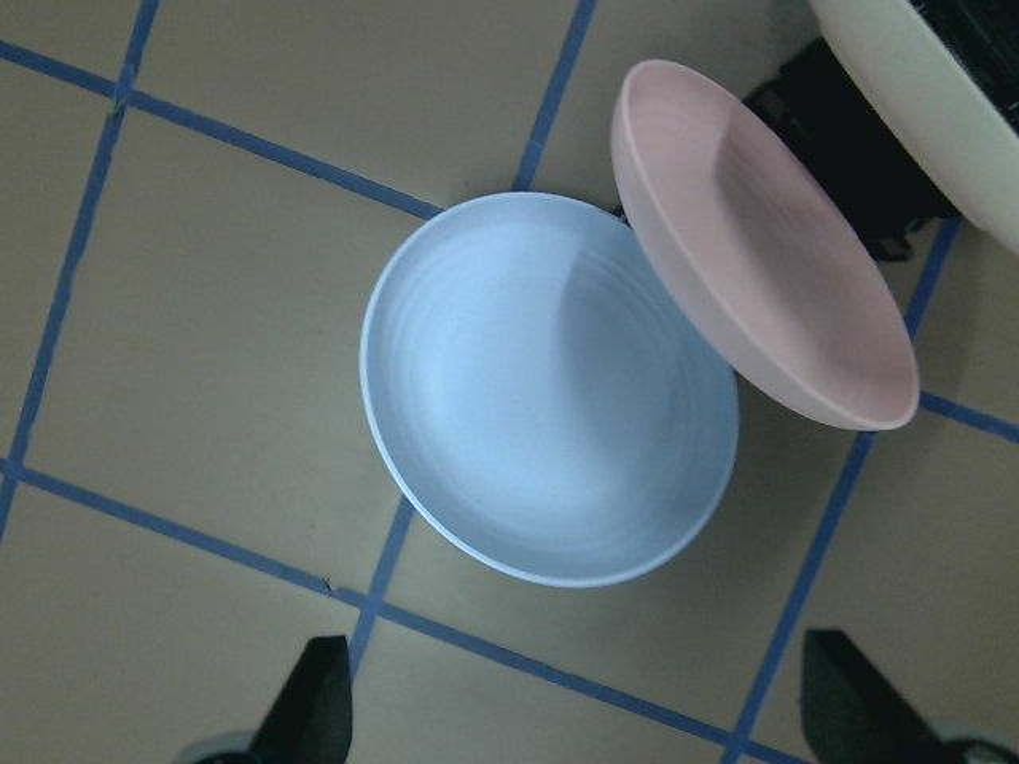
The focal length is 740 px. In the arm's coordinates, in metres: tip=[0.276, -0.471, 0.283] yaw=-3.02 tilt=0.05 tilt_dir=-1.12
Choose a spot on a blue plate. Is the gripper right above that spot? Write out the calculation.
Blue plate: pixel (550, 390)
Spot straight below the gripper: (548, 461)
Error right in the picture ≈ 0.002 m
Error up in the picture ≈ 0.038 m
Picture right, in the arm's axes = (cos(yaw), sin(yaw)) = (cos(-3.02), sin(-3.02)) = (-0.993, -0.121)
Picture up, in the arm's axes = (-sin(yaw), cos(yaw)) = (0.121, -0.993)
Move = error right · picture right + error up · picture up = 0.002 · (-0.993, -0.121) + 0.038 · (0.121, -0.993) = (0.003, -0.038) m
Target = tip + move = (0.276, -0.471) + (0.003, -0.038) = (0.279, -0.509) m
Distance to move = √(0.003² + (-0.038)²) = 0.038 m
Lined up (within 0.02 m)? 0.038 ≥ 0.02, so no
